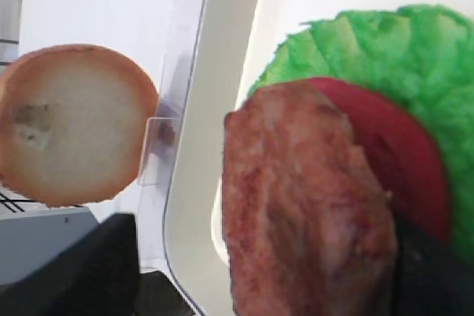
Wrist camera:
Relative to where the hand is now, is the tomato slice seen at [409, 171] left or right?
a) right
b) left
a) right
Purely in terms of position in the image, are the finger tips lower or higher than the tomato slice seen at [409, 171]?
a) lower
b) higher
a) lower
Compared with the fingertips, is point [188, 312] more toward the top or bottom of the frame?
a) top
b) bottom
b) bottom
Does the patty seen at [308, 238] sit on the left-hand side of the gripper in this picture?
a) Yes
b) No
b) No
